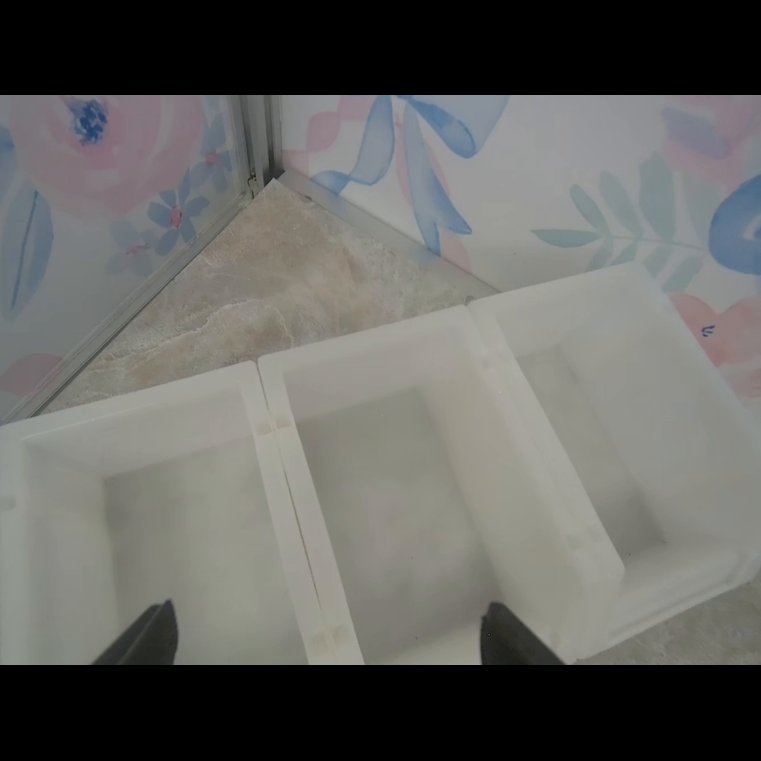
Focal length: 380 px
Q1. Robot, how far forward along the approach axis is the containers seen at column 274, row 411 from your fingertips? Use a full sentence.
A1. The forward distance from the fingertips along the approach axis to the containers seen at column 274, row 411 is 10.4 centimetres.

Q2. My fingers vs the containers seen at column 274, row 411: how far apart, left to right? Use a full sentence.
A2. The sideways correction needed to align the end effector with the containers seen at column 274, row 411 is 2.4 centimetres left.

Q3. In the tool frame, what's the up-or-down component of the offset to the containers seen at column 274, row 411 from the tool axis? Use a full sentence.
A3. Looking through the wrist camera, the vertical separation between the gripper's forward line and the containers seen at column 274, row 411 is 0.2 centimetres up.

